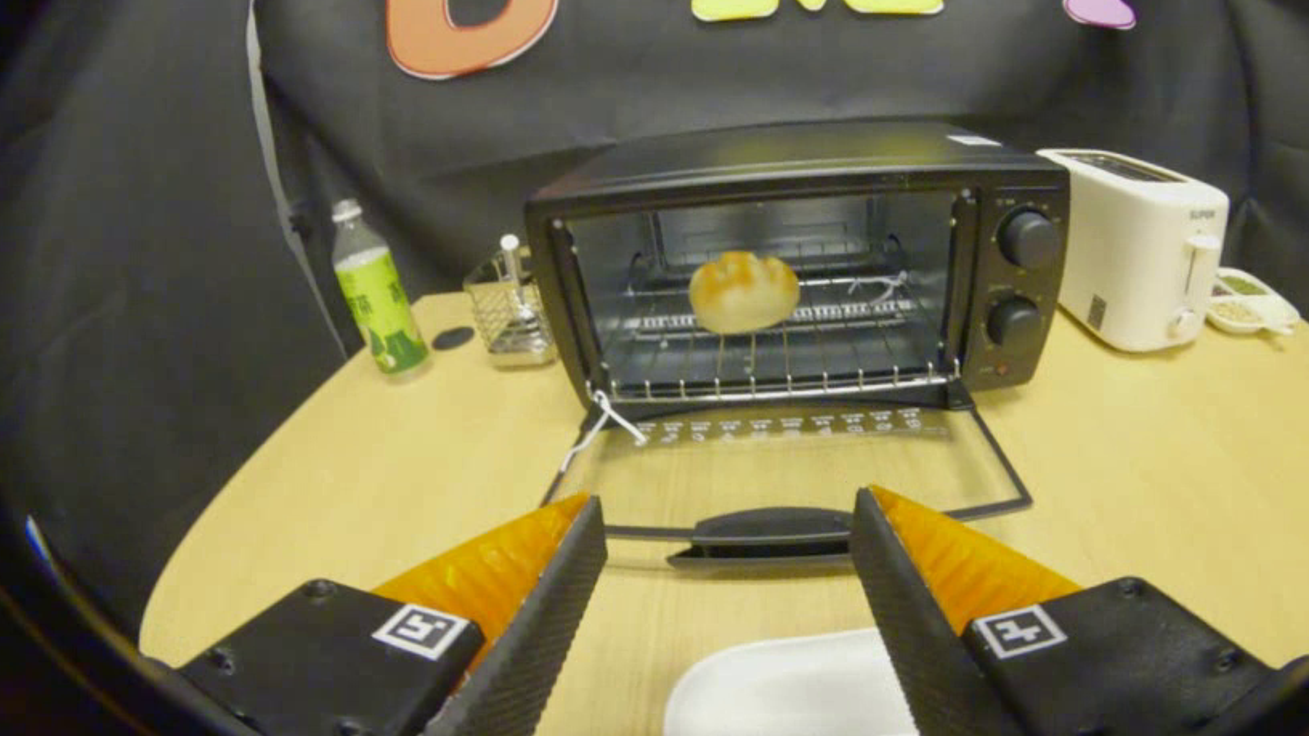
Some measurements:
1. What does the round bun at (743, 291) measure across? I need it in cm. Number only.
7.5
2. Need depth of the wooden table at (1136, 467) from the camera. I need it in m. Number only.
0.251
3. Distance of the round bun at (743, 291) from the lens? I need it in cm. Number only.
34.5
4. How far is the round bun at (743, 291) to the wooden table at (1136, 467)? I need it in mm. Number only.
318
